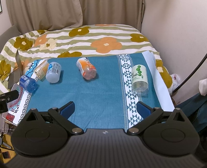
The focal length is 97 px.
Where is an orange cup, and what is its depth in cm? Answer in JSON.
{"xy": [87, 70], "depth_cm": 34.7}
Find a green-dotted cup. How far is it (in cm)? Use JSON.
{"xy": [139, 79], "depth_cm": 31.1}
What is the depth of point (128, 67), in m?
0.431
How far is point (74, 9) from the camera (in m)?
0.981
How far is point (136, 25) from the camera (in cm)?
127.3
